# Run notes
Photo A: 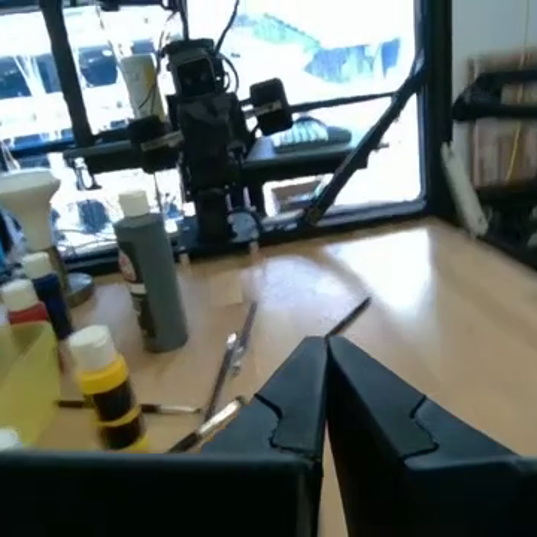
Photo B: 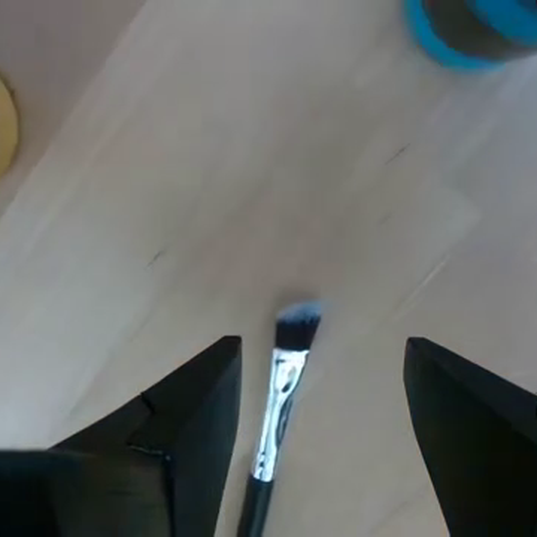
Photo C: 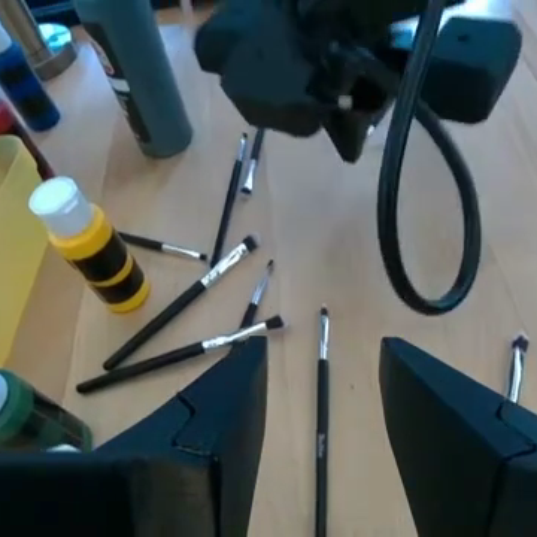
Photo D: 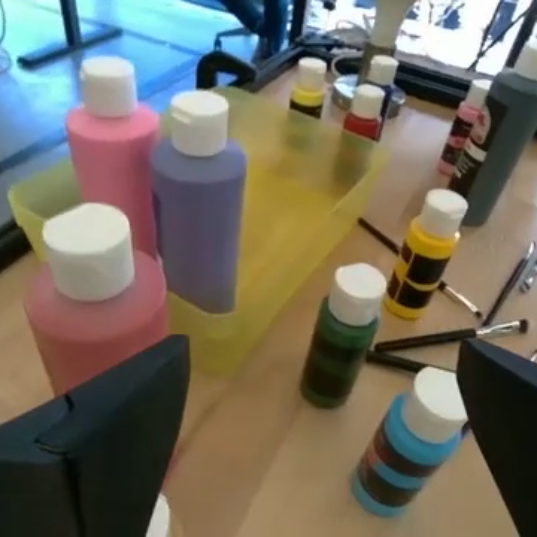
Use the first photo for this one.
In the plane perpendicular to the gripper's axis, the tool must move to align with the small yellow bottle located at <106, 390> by 12.7 cm to the left and 13.2 cm down.
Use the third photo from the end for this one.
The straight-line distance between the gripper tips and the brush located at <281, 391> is 2.9 cm.
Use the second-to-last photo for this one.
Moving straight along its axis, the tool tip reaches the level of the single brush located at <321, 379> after 14.2 cm.
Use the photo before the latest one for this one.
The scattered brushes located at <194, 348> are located 19.7 cm from the end effector's fingertips.
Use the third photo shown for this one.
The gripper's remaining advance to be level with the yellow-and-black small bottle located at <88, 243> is 16.6 cm.
